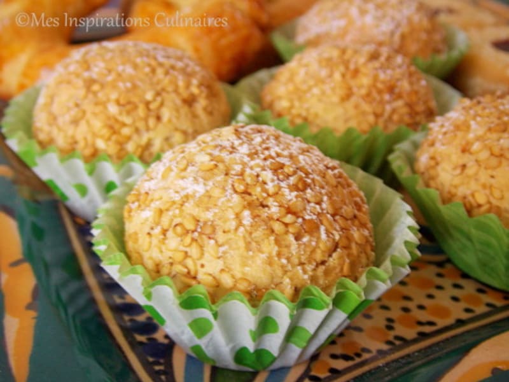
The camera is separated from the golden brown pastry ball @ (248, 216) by 15.0cm.
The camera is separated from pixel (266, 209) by 15.2cm.
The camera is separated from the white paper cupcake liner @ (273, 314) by 14.6cm.
